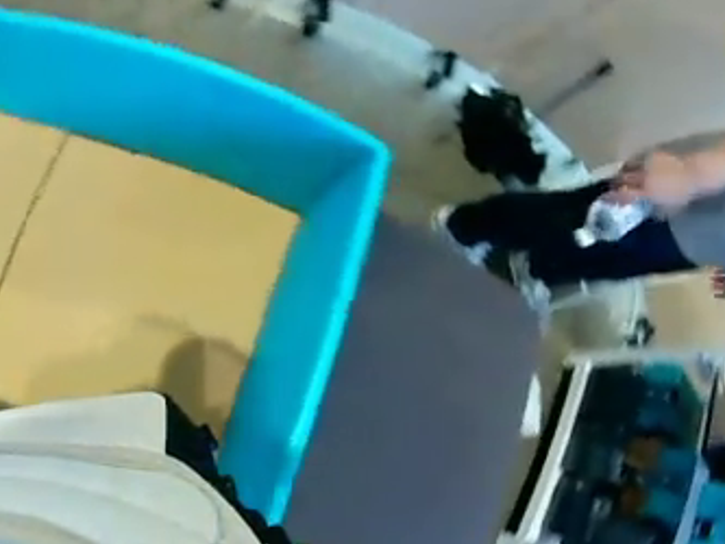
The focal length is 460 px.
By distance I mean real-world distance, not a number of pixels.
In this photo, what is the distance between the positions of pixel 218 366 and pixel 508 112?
64.03 inches

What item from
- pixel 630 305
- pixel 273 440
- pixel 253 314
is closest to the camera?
pixel 273 440

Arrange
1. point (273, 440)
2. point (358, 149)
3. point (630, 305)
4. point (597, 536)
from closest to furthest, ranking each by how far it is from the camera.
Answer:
point (273, 440) < point (358, 149) < point (597, 536) < point (630, 305)

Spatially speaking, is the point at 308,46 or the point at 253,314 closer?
the point at 253,314

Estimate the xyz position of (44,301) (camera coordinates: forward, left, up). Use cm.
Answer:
(28.2, 23.3, -1.1)

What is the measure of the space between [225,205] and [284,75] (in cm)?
114.1

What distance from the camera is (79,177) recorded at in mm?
313

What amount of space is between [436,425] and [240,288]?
233mm

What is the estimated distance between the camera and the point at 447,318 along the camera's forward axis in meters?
0.463

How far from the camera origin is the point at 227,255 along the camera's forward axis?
1.173 ft

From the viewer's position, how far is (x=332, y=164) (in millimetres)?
308

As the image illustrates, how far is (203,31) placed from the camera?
1.255 meters

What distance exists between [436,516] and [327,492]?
0.130 m

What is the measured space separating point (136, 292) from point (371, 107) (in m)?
1.303

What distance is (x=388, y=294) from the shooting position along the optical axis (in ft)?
1.429

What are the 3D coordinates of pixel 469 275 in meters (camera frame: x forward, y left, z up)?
(0.487, -0.115, 0.000)

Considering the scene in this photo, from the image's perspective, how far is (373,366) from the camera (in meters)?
0.414

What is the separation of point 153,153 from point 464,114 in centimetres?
150.8

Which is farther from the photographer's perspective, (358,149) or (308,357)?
(358,149)

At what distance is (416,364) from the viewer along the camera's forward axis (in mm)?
436

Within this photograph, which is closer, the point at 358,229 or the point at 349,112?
the point at 358,229

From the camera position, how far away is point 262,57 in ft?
4.343

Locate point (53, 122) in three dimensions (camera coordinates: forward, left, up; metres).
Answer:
(0.302, 0.238, 0.139)
